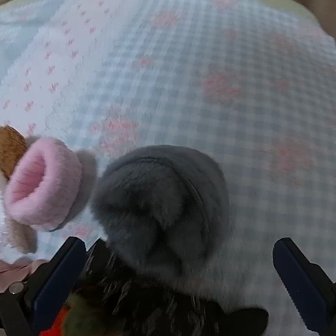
What's the depth of the spot at column 334, row 289 in this frame in centimeters? Number only. Answer: 5.6
What depth would a depth sensor at the camera report for the spot at column 296, row 238 in centimeters? Number only. Answer: 16.1
Distance, the spot at column 90, row 179 to the spot at column 295, row 294 in centimeters? Number only. Answer: 18.0
Which is nearest the camera out of the spot at column 34, row 51 and the spot at column 295, row 294? Answer: spot at column 295, row 294
Work out how far the spot at column 334, row 289 is from the spot at column 118, row 291. Report lengths in centimeters. Number only. Answer: 12.5
In this image, is the spot at column 118, row 291 over 5 cm away from the camera? Answer: yes
Work out how far the spot at column 34, row 51 is from the spot at column 296, row 238. Report lengths in centimeters. Number only. Answer: 43.1
How far back from the lens is the spot at column 263, row 195 in centimeters? Number only. Answer: 17.9
